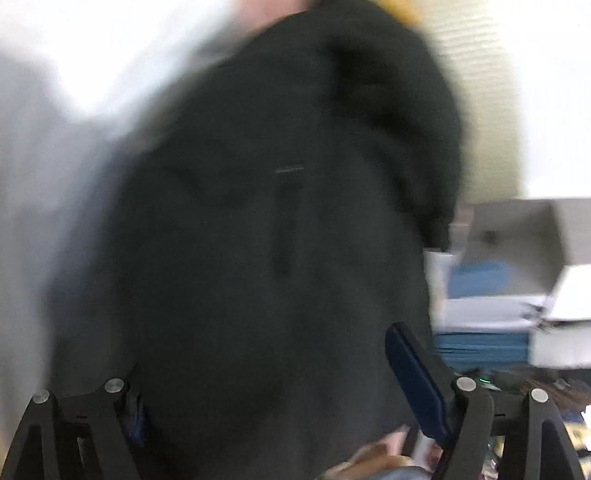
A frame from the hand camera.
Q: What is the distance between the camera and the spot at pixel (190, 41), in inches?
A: 6.3
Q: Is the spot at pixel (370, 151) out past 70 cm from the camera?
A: nope
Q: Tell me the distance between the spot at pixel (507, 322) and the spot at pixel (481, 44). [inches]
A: 71.5
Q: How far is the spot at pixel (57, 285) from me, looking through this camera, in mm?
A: 96
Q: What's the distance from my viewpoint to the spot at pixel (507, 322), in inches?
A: 63.0
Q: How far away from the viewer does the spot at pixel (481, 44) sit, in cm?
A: 74.0
